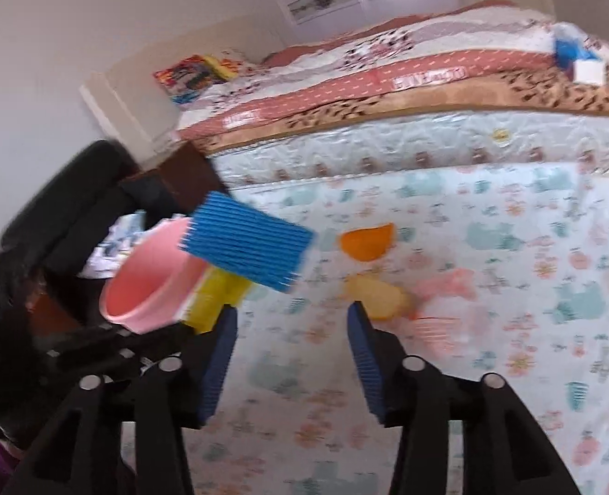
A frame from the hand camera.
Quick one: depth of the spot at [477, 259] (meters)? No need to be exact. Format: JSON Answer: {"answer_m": 0.23}
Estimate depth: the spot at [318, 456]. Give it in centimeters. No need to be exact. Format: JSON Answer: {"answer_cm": 17}
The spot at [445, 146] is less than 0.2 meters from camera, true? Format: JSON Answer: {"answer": false}
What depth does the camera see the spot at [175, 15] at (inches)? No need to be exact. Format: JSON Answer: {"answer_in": 52}
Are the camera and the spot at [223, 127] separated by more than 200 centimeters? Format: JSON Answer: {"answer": false}
